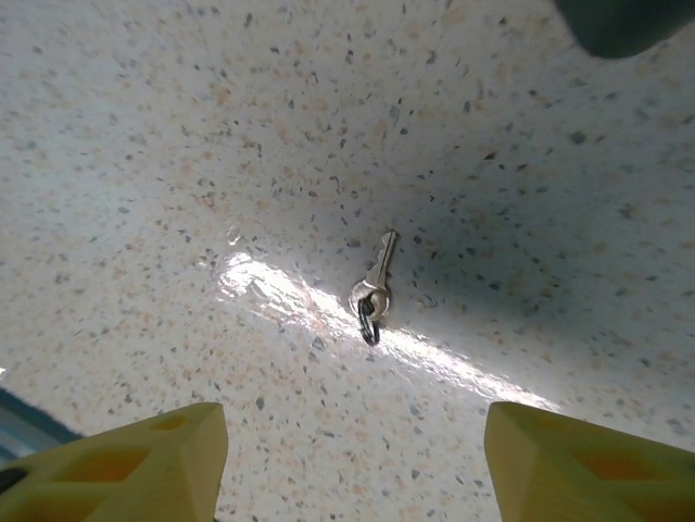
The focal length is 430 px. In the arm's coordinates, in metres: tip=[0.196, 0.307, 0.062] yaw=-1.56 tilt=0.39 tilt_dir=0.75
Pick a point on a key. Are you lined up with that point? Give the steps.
Key: pixel (375, 291)
Going straight down, the gripper lands at: (395, 345)
Error right in the image ~ -0.006 m
Error up in the image ~ 0.018 m
Image right, in the arm's axes = (cos(yaw), sin(yaw)) = (cos(-1.56), sin(-1.56)) = (0.011, -1.000)
Image up, in the arm's axes = (-sin(yaw), cos(yaw)) = (1.000, 0.011)
Move = error right * image right + error up * image up = -0.006 * (0.011, -1.000) + 0.018 * (1.000, 0.011) = (0.018, 0.006) m
New position = tip + move = (0.196, 0.307) + (0.018, 0.006) = (0.214, 0.313) m
Length of the move = sqrt(0.018**2 + 0.006**2) = 0.019 m
Lined up (within 0.02 m)? 0.019 < 0.02, so yes
